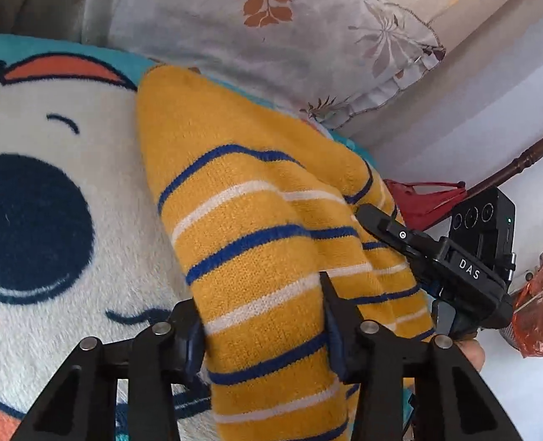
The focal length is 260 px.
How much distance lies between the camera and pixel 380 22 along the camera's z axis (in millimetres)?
236

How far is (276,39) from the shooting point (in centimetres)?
23.0

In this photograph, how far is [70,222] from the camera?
4.27 inches

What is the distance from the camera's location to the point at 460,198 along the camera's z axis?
65.5 cm

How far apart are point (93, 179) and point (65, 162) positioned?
0.076 feet

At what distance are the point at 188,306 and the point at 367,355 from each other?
7.0cm

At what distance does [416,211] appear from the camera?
65.8cm

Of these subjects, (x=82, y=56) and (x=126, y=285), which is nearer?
(x=126, y=285)

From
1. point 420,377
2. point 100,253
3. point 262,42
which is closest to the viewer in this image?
point 420,377

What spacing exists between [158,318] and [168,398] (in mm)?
78

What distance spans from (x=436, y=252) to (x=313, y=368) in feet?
0.39

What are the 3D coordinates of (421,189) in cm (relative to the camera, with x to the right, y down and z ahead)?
(50.5, -9.8, 74.5)

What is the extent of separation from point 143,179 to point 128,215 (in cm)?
3.1

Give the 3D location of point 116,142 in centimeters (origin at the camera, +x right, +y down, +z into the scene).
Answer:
(-10.9, -5.4, 15.0)

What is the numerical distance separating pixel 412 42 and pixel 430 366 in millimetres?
415

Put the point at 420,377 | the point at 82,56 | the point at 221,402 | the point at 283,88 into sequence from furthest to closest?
the point at 283,88 → the point at 82,56 → the point at 221,402 → the point at 420,377

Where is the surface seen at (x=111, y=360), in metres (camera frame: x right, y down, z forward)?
(-0.054, 0.048, 0.064)

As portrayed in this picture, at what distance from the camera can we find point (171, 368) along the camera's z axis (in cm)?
6.5

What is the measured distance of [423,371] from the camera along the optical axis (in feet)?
0.21

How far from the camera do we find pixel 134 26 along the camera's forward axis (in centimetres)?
17.6

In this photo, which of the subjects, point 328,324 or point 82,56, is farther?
point 82,56

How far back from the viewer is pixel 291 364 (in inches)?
3.41

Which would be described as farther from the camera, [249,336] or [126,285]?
[126,285]
